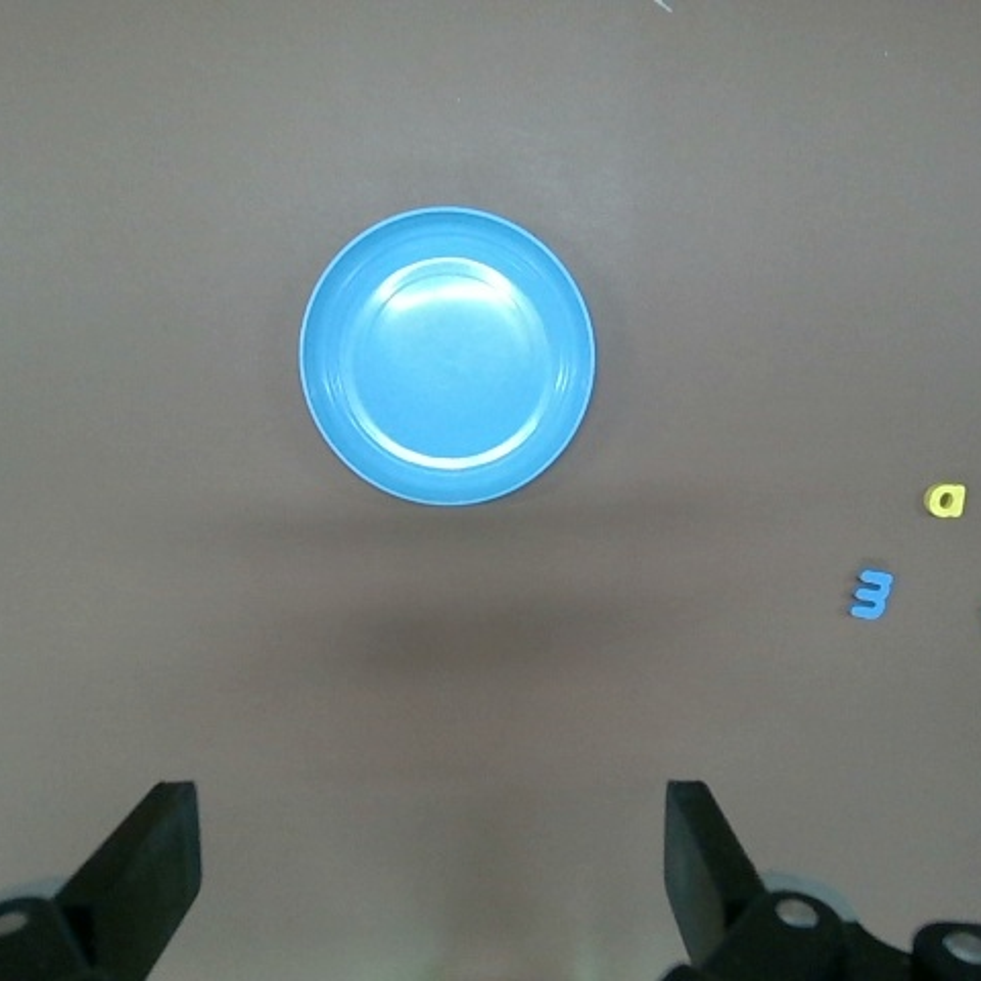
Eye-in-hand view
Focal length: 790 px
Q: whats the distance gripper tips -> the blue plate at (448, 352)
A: 16.4 inches.
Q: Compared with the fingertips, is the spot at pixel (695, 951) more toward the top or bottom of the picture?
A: Bottom.
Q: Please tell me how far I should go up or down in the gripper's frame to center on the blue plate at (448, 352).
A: Up 5.1 inches.
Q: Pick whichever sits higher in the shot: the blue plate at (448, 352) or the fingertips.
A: The blue plate at (448, 352).
